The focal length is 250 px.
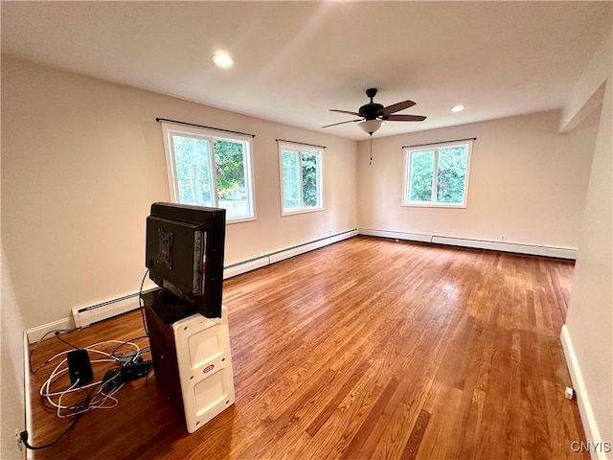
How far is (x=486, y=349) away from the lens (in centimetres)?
208

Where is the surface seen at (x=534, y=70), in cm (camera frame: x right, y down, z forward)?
(231, -161, 253)

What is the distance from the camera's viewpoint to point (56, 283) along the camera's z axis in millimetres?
2400

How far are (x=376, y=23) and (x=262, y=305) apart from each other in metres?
2.78

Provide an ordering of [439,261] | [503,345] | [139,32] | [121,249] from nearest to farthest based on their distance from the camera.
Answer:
[139,32]
[503,345]
[121,249]
[439,261]

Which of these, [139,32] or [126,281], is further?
[126,281]

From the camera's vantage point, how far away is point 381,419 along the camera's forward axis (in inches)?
58.4

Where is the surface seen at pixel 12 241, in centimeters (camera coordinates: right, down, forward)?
(-254, 10, 217)

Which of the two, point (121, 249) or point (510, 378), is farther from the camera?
point (121, 249)

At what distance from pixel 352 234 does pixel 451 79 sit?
14.0 ft

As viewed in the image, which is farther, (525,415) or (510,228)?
(510,228)

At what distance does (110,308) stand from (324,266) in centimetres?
287

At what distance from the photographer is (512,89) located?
3.04 m

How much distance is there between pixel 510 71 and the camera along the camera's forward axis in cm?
254

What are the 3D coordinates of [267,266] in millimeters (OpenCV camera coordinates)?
(-669, 636, 4316)

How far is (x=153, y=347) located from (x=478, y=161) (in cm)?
574

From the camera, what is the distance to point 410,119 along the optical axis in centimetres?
303

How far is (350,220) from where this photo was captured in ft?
21.4

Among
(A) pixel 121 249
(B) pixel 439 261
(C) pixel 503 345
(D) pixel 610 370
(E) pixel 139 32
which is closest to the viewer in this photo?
(D) pixel 610 370

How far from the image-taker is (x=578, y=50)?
7.00 feet

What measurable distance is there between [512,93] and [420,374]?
3.56 metres

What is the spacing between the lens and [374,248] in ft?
17.5

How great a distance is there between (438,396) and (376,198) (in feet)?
16.8
